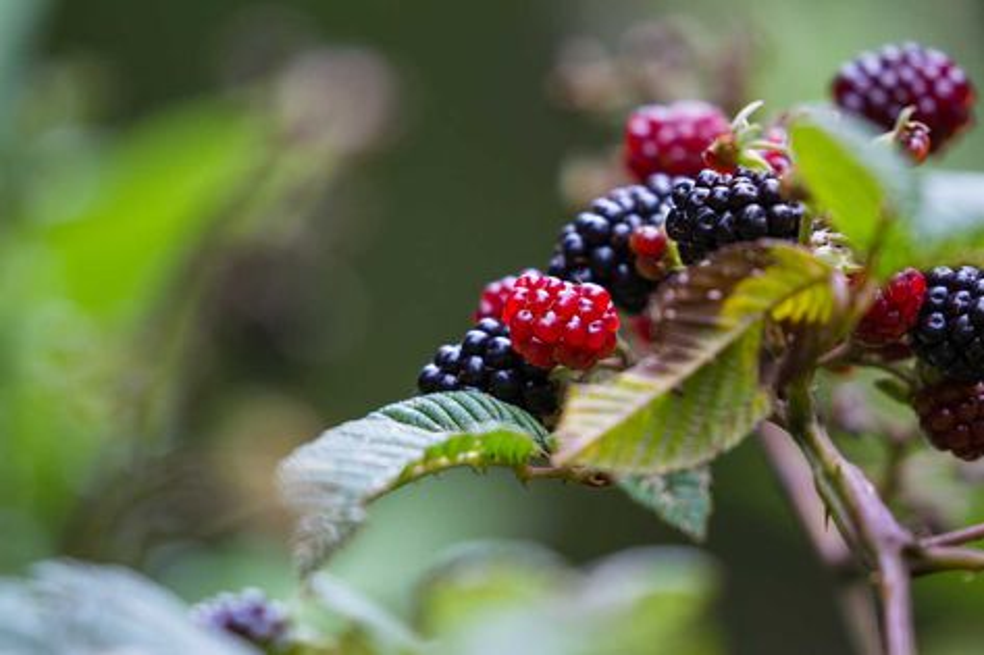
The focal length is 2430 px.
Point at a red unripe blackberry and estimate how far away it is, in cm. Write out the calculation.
Pixel: (908, 88)
Endpoints: (837, 75), (972, 102)
Apparent size = √((972 - 837)² + (102 - 75)²) = 138 px
Actual size ≈ 2.4 cm
Distance from the camera = focal length · actual size / apparent size = 2430 · 2.4 / 138 = 42.3 cm
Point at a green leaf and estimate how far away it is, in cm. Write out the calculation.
Pixel: (697, 364)
Endpoints: (593, 466), (810, 254)
Apparent size = √((810 - 593)² + (466 - 254)²) = 303 px
Actual size ≈ 3.9 cm
Distance from the camera = focal length · actual size / apparent size = 2430 · 3.9 / 303 = 31.3 cm
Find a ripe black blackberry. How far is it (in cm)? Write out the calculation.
Pixel: (729, 213)
Endpoints: (666, 221), (799, 202)
Apparent size = √((799 - 666)² + (221 - 202)²) = 134 px
Actual size ≈ 1.9 cm
Distance from the camera = focal length · actual size / apparent size = 2430 · 1.9 / 134 = 34.5 cm
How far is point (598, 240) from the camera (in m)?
0.370
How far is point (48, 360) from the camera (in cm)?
56.7
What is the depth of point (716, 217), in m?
0.336
